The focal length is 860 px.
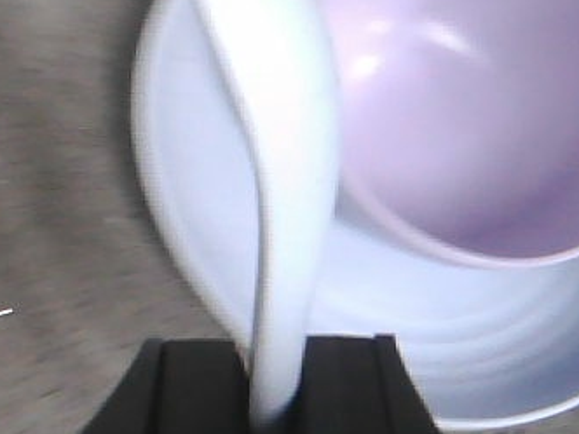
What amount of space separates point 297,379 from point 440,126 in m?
0.268

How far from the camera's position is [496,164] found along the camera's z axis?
0.352 metres

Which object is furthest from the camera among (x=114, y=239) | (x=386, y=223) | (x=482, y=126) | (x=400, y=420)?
(x=482, y=126)

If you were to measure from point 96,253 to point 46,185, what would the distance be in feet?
0.107

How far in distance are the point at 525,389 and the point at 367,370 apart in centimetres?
21.7

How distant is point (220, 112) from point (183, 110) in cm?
1.7

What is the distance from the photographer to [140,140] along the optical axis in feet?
0.987

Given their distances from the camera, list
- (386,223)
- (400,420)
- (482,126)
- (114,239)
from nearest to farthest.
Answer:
1. (400,420)
2. (386,223)
3. (114,239)
4. (482,126)

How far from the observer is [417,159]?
35.0 centimetres

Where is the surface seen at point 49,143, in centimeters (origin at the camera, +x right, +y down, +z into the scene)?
(-9.1, -2.8, 32.4)

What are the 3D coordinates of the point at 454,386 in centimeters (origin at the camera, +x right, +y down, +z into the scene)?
(5.7, 5.9, 30.5)

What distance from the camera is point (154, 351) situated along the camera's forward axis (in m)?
0.108

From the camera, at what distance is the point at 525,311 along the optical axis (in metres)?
0.334

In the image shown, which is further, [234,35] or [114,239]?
[114,239]

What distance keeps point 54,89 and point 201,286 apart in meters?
0.105

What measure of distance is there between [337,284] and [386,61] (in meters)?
0.101

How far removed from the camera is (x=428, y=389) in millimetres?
302

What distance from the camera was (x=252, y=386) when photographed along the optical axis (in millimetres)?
102

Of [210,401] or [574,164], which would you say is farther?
[574,164]

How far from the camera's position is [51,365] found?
29.9 cm

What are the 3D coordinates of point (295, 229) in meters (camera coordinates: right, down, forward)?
(0.001, 0.002, 0.107)

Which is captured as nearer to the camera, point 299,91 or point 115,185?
point 299,91

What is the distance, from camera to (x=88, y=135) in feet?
1.077
